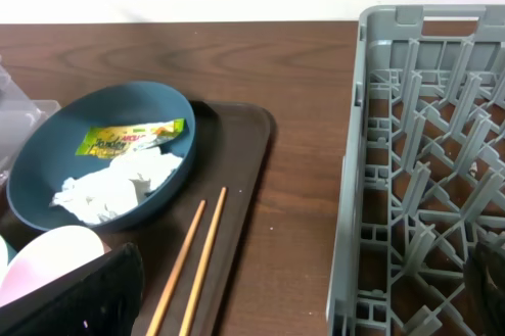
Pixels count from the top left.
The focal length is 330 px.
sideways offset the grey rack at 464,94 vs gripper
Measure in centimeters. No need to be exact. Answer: Estimate: 16 centimeters to the right.
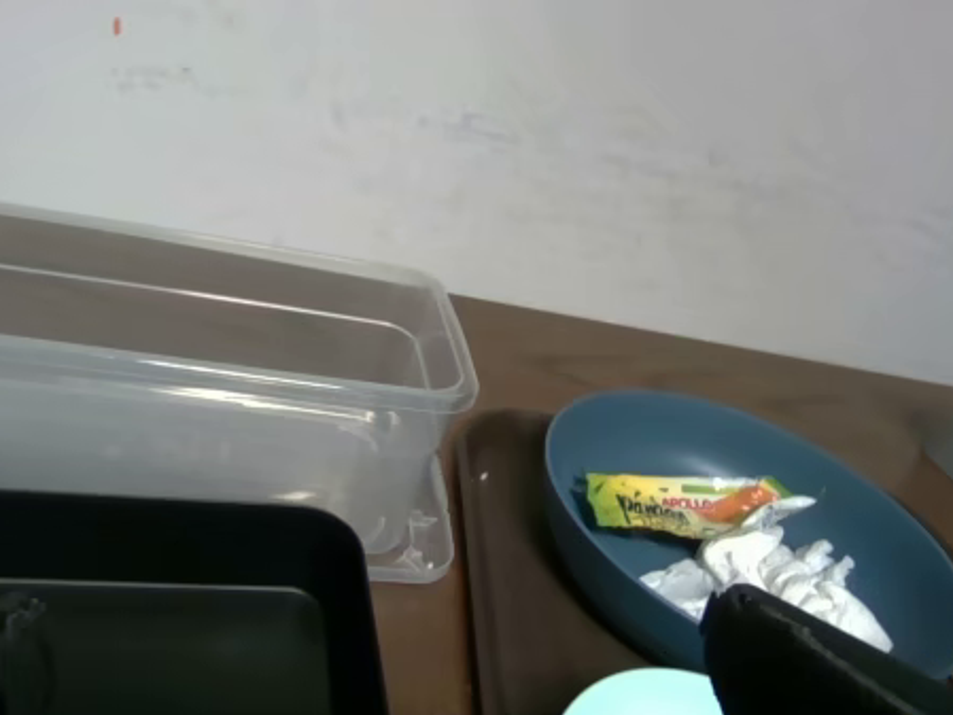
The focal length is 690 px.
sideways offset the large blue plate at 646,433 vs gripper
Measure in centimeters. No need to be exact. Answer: Estimate: 17 centimeters to the right.
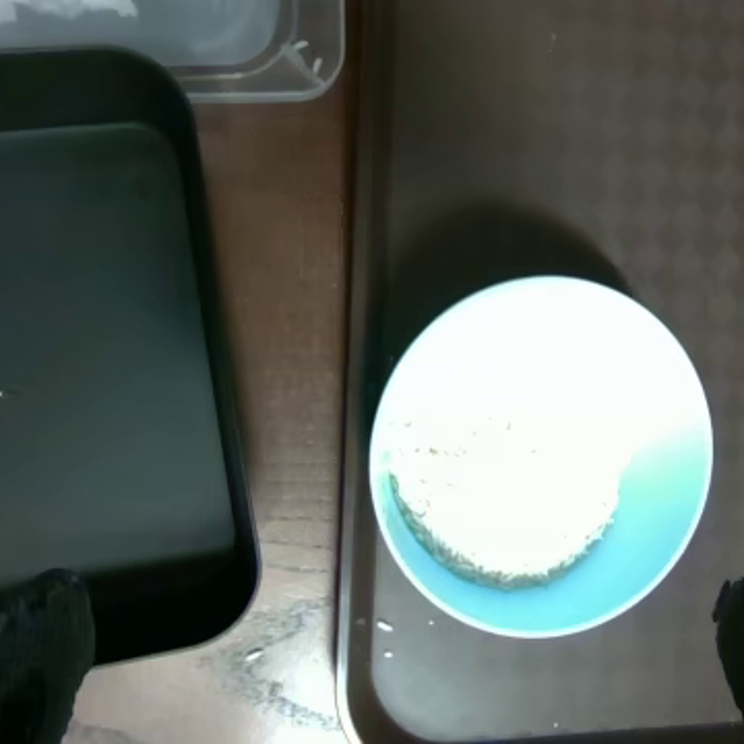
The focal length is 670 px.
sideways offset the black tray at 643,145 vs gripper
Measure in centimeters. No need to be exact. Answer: Estimate: 10 centimeters to the right.
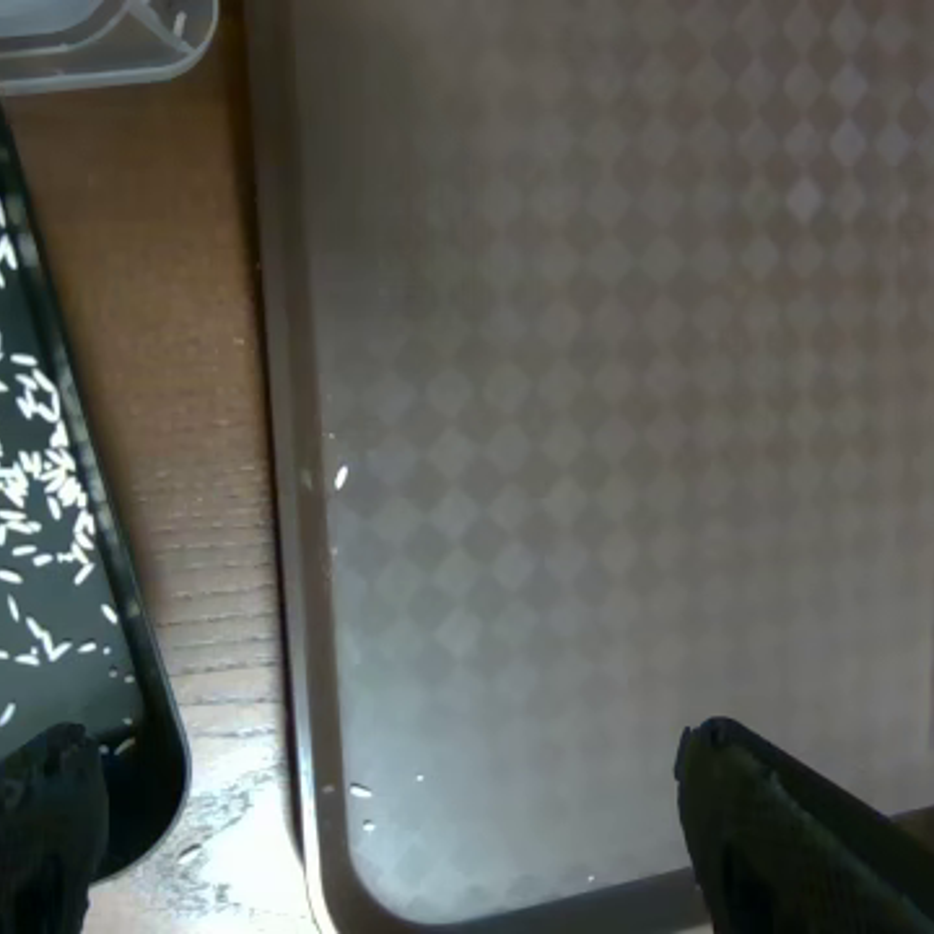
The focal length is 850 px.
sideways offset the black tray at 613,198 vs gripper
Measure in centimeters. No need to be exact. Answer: Estimate: 7 centimeters to the right.
